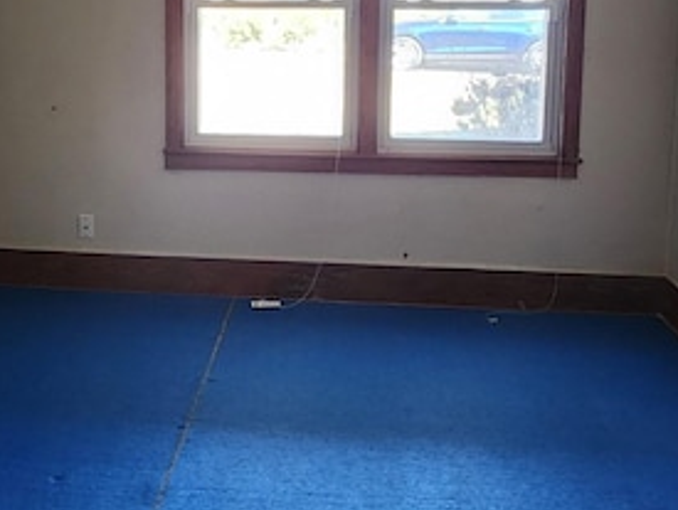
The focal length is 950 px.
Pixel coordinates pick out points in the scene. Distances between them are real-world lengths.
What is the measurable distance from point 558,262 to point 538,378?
944 millimetres

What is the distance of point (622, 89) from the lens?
179 inches

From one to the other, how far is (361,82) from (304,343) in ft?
4.23

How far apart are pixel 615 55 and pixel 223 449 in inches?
103

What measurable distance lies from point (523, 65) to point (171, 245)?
1921 millimetres

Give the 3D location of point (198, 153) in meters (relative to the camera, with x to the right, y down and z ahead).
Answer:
(-0.69, -0.50, 4.61)

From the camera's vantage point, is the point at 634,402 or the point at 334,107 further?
the point at 334,107

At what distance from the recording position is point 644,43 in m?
4.49

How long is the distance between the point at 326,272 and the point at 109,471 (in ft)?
6.37

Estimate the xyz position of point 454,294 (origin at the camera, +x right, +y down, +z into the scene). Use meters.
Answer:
(0.54, 0.18, 4.76)

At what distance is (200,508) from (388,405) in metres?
1.00

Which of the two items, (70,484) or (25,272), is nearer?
(70,484)

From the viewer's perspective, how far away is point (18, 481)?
2919 millimetres

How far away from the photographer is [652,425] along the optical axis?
3.60 meters

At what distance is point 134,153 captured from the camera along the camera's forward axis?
4.62 m

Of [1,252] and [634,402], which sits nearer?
[634,402]

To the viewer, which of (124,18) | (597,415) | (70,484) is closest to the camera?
(70,484)

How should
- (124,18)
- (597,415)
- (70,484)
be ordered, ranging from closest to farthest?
(70,484), (597,415), (124,18)

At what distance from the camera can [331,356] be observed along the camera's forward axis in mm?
4084

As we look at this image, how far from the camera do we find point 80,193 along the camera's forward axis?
466cm

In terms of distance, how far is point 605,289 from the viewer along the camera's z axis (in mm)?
4761

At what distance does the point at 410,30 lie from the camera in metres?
4.52

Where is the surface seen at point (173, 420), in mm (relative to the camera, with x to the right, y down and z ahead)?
(-591, 580, 3409)
